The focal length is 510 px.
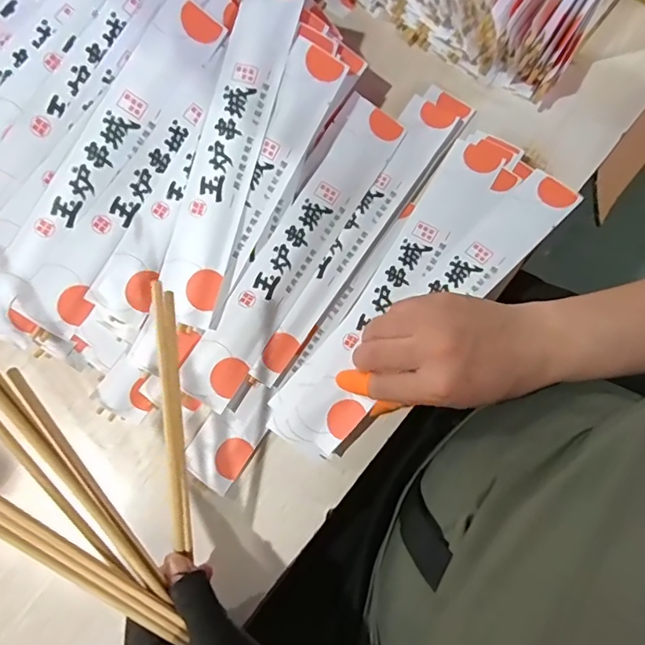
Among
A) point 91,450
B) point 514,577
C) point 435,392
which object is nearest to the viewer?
point 514,577

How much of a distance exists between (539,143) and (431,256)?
0.153m

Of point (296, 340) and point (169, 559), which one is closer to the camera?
point (169, 559)

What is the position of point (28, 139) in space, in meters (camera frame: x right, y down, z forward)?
(-0.205, -0.128, 0.353)

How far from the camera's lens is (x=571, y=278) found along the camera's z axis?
1.193 m

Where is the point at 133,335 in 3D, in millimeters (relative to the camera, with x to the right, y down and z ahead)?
(-142, 10, 378)

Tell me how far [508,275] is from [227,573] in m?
0.305

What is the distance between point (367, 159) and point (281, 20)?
12.2 cm

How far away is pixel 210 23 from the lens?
37.6 cm

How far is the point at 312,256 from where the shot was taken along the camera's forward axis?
40.2 cm

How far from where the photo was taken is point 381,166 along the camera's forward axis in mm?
417

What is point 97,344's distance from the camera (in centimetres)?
37.8

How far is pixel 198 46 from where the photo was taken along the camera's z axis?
0.374m

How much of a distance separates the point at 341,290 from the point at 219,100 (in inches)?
6.73

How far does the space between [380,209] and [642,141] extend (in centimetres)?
53.3

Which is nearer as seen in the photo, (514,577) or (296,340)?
(514,577)

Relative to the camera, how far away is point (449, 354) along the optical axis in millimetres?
315

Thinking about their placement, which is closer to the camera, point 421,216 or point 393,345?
point 393,345

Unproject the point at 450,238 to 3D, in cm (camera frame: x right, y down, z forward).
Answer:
(10.1, -6.6, 39.9)

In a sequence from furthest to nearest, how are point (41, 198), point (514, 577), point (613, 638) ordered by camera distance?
point (41, 198)
point (514, 577)
point (613, 638)

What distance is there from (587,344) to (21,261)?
0.387 meters

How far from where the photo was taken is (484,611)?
0.262 m

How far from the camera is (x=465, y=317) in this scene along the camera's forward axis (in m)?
0.326
